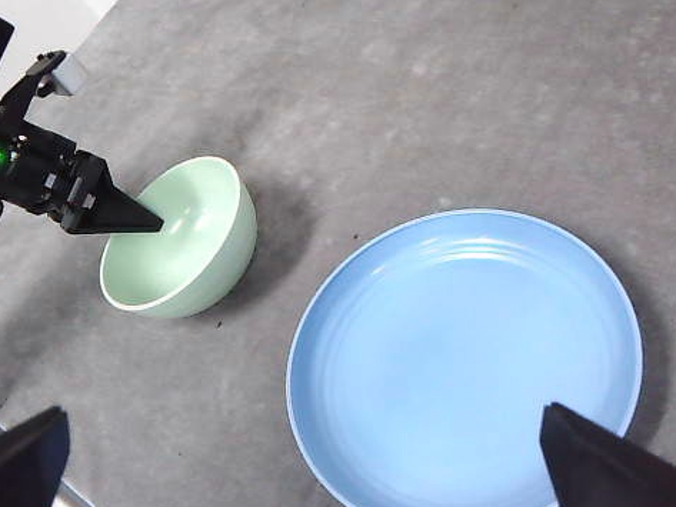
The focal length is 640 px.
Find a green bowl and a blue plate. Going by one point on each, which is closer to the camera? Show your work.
Green bowl: pixel (173, 272), depth ≈ 52.3 cm
Blue plate: pixel (469, 319), depth ≈ 38.8 cm
Comparison: 38.8 < 52.3
Answer: blue plate
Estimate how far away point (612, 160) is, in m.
0.408
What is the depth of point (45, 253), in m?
0.624
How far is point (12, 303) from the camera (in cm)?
60.3
